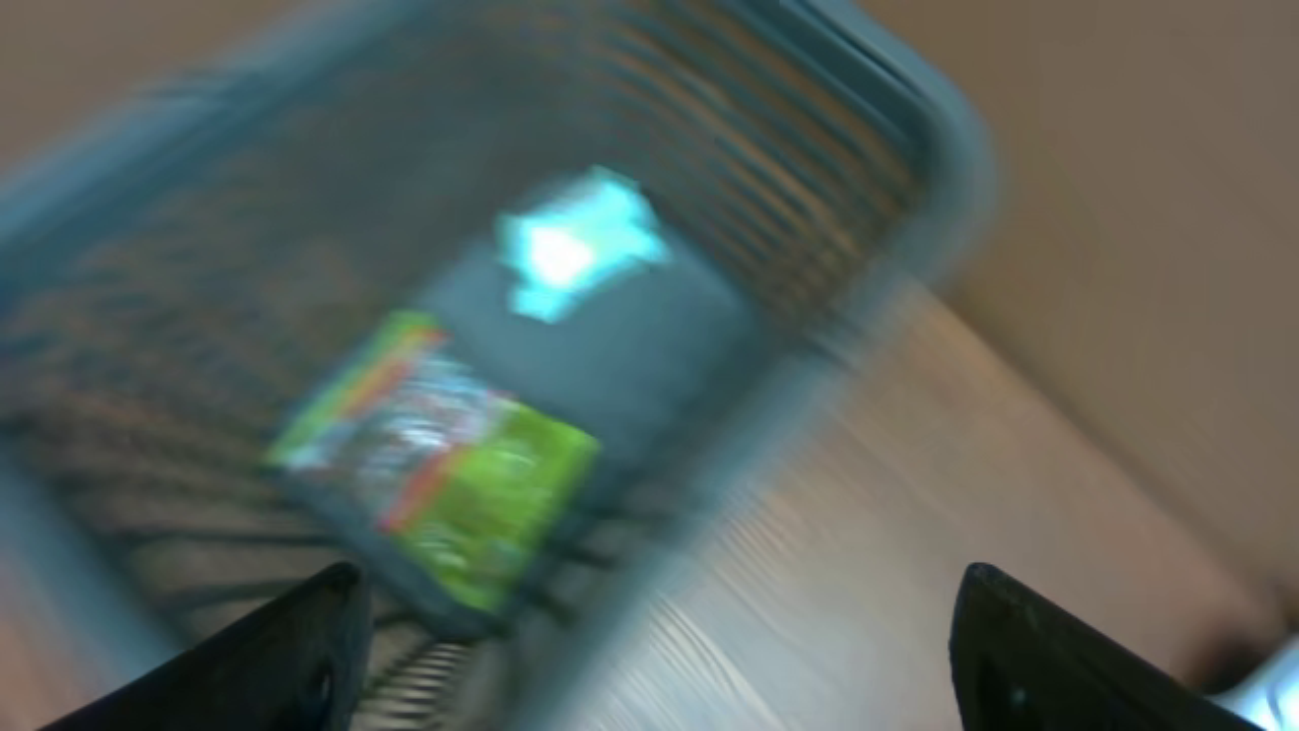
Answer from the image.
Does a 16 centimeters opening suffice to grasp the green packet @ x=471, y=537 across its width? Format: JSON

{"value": true}

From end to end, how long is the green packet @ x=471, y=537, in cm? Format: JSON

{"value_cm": 13.8}

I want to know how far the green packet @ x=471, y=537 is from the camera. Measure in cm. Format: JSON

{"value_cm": 46.5}

